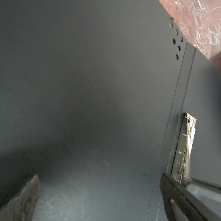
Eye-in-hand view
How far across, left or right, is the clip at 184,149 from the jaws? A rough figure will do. The left-right offset of the clip at 184,149 with respect to the end effector is 13 cm to the right.
